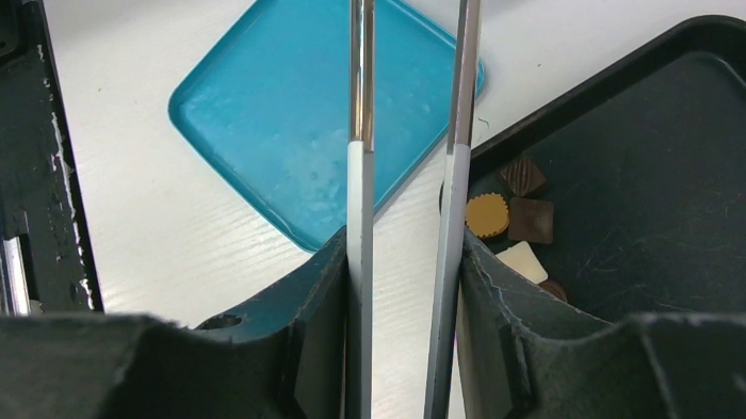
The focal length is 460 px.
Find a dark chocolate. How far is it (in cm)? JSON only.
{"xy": [529, 211], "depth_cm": 29.0}
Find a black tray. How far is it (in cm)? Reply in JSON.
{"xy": [695, 152], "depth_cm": 30.3}
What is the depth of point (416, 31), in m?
0.349
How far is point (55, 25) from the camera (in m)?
0.399
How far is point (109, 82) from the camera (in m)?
0.377
